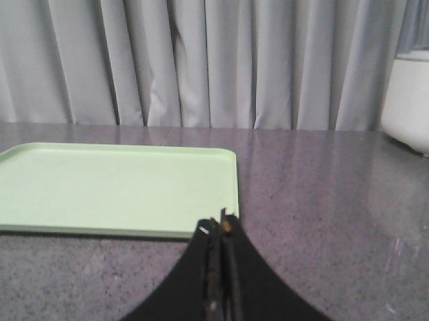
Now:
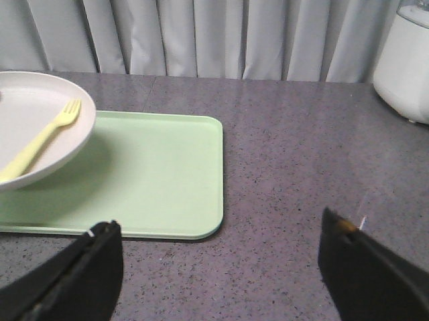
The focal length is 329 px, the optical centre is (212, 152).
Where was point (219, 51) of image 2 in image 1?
[231, 102]
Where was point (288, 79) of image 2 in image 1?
[298, 128]
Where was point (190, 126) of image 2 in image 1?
[204, 158]
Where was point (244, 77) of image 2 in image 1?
[256, 127]
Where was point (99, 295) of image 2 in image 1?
on the gripper
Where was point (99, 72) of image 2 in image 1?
[119, 124]
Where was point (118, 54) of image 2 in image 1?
[137, 107]
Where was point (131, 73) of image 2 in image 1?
[148, 125]
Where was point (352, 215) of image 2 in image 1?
[379, 224]
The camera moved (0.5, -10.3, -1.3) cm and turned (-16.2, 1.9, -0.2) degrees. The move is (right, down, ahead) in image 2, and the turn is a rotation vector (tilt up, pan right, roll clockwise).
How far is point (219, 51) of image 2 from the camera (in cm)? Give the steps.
In image 1: (231, 102)
Lens distortion: small
Corrected for the turn = (231, 102) rotated by (16.2, -1.9, 0.2) degrees = (222, 0)
Disparity in y = 0 - 51 = -51 px
Pixels from centre = 0 - 152 = -152 px
Depth = (focal length * move down - pixels from centre * move ahead) / disparity = (329 * (-10.3) - (-152) * (-1.3)) / (-51) = (-3388.7 - 197.6) / (-51) = -3586.3 / (-51) = 70.3 cm
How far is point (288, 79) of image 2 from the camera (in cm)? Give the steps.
In image 1: (298, 128)
Lens distortion: small
Corrected for the turn = (298, 128) rotated by (16.2, -1.9, 0.2) degrees = (292, 31)
Disparity in y = 31 - 79 = -48 px
Pixels from centre = 31 - 152 = -121 px
Depth = (focal length * move down - pixels from centre * move ahead) / disparity = (329 * (-10.3) - (-121) * (-1.3)) / (-48) = (-3388.7 - 157.3) / (-48) = -3546 / (-48) = 73.9 cm
